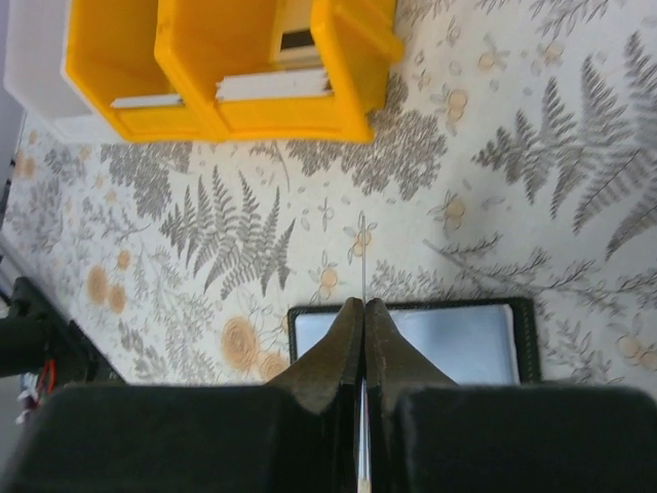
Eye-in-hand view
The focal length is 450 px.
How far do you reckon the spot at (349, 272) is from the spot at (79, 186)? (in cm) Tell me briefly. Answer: 36.5 cm
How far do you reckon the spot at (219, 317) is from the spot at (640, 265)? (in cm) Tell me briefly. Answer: 28.4 cm
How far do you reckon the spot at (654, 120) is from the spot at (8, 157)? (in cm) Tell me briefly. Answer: 79.8 cm
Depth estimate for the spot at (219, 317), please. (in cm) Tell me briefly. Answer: Close to 35.4 cm.
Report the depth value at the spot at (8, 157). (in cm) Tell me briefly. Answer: Looks like 69.1 cm.
